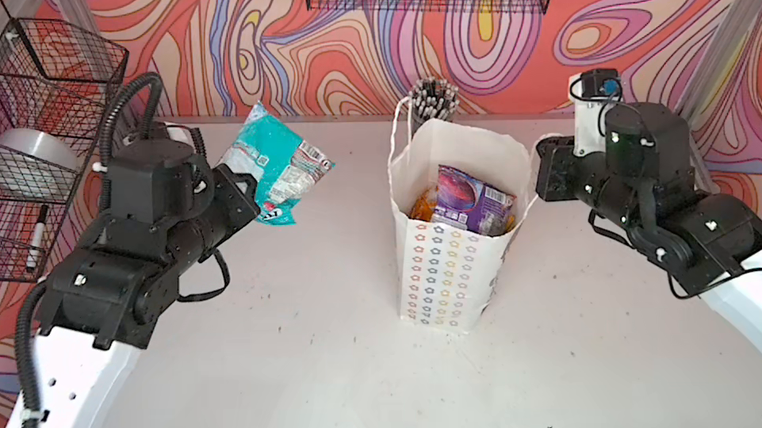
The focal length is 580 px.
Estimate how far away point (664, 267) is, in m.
0.505
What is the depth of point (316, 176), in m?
0.740
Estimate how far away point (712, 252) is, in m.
0.477
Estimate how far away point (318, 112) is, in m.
1.268
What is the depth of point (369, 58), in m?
1.175
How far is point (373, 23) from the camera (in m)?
1.116
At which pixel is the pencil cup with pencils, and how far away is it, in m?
(433, 98), 1.012 m
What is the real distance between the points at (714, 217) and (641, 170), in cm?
7.0
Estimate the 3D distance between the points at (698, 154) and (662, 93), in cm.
15.2
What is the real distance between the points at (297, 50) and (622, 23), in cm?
63.3
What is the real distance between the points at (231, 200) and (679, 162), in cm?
42.8
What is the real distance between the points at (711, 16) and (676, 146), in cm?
75.3
